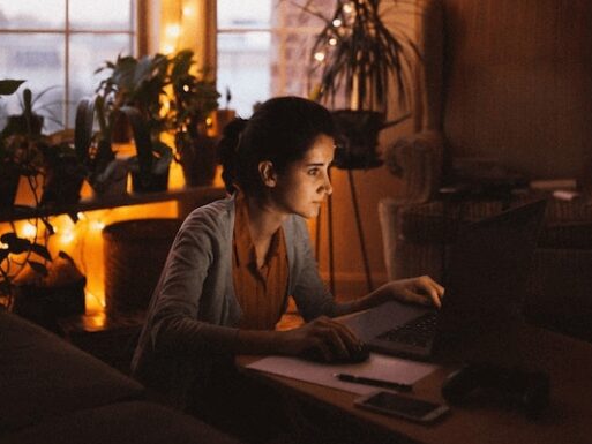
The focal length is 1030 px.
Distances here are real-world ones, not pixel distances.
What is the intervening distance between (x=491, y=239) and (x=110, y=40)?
2904 mm

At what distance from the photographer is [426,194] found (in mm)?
3924

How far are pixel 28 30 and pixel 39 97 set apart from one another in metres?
0.29

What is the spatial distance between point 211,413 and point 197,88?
2.09 m

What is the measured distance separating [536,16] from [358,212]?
1.09 m

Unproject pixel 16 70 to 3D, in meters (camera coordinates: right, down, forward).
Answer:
(-1.07, -0.58, 3.95)

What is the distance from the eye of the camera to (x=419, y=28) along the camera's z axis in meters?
4.28

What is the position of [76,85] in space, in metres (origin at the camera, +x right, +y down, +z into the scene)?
(-0.87, -0.54, 4.06)

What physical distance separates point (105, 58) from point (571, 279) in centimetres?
200

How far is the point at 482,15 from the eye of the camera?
423 cm

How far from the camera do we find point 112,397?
185 centimetres

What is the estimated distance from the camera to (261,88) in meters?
4.43

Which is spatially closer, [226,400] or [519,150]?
[226,400]

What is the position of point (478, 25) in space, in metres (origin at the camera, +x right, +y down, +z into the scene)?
(0.75, -0.81, 4.25)

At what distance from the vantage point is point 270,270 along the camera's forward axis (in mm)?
2111

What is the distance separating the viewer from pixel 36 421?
1724mm

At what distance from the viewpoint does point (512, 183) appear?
3982 mm

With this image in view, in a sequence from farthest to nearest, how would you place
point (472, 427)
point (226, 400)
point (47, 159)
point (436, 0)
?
point (436, 0)
point (47, 159)
point (226, 400)
point (472, 427)

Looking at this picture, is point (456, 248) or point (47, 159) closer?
point (456, 248)

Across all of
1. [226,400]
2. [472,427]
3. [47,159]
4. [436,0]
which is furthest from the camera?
[436,0]

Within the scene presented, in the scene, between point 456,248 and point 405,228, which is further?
point 405,228

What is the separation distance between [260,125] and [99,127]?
70.5 inches

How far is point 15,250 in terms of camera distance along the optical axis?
3.20 metres
